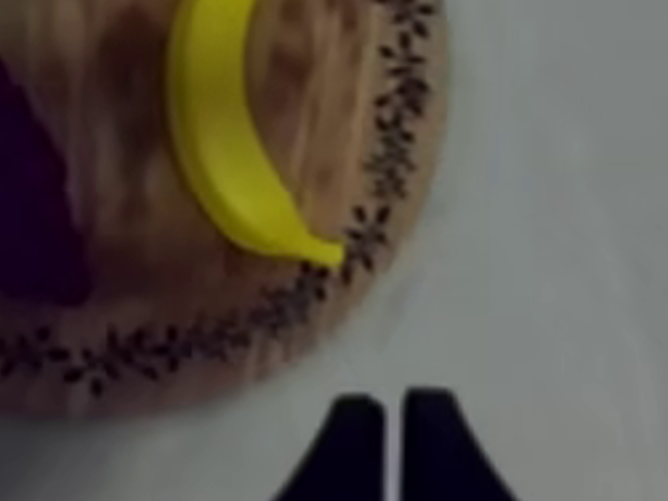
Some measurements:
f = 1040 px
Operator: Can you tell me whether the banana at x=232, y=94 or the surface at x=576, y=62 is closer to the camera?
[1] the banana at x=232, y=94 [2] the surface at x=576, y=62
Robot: 1
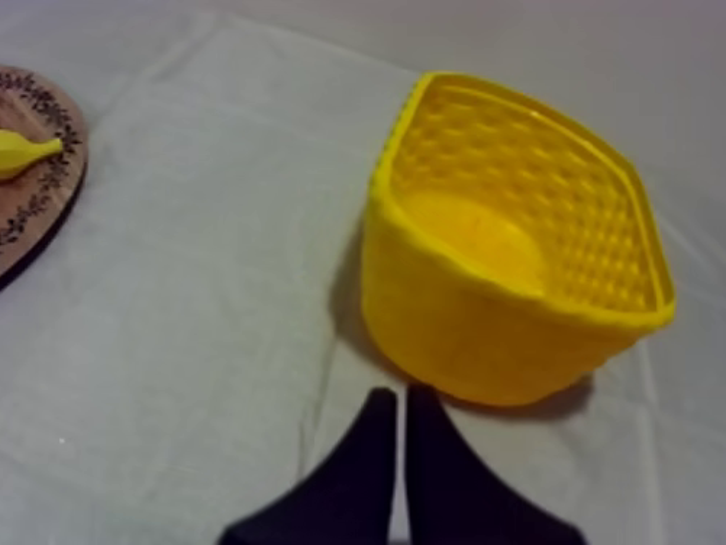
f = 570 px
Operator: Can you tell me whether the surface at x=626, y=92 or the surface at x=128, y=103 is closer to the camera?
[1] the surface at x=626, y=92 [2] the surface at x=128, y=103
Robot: 2
